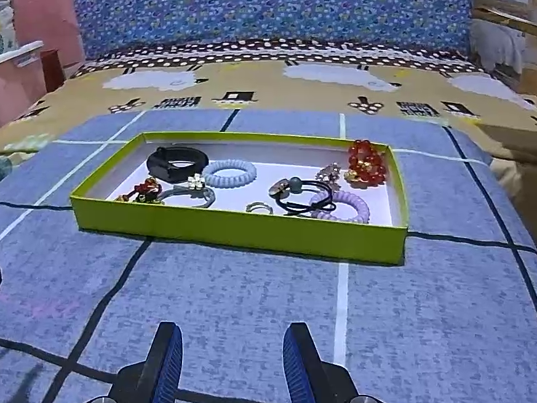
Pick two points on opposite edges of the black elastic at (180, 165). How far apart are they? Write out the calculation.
True size ≈ 6.4 cm
Edge pixels: (146, 165), (206, 165)
Size in the image = 206 - 146 = 60 px
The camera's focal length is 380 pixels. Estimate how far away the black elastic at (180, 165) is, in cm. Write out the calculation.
Depth = focal length × true size / size in the image = 380 × 6.4 / 60 = 40.5 cm
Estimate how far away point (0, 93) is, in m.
0.972
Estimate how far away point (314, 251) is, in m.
0.274
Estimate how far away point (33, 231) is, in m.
0.332
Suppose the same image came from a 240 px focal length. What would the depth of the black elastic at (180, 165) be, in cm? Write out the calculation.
Depth = focal length × true size / size in the image = 240 × 6.4 / 60 = 25.6 cm
